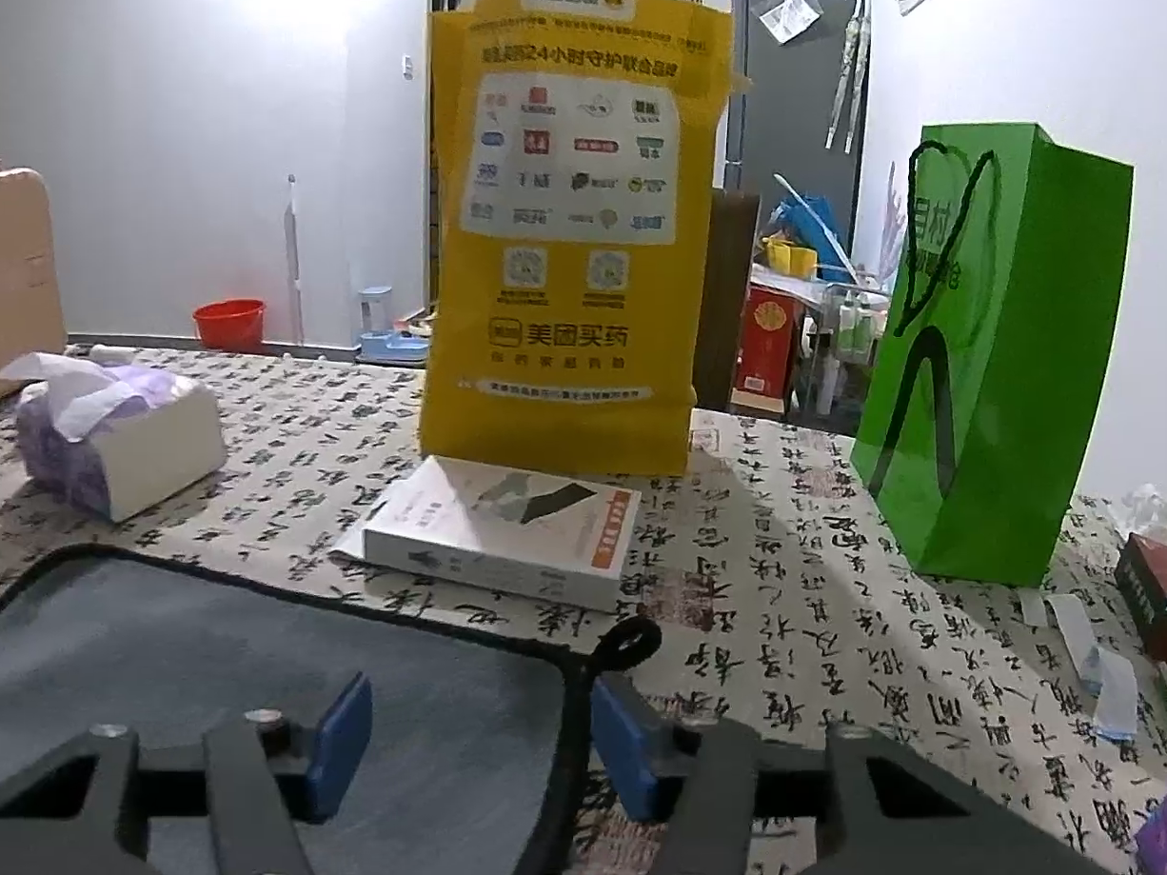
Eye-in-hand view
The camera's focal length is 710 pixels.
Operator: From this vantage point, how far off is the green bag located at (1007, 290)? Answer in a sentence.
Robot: It's 28.2cm away.
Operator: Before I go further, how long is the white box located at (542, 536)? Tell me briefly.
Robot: About 13.4cm.
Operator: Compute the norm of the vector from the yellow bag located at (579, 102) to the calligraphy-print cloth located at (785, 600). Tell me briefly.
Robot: Just about 28.3cm.
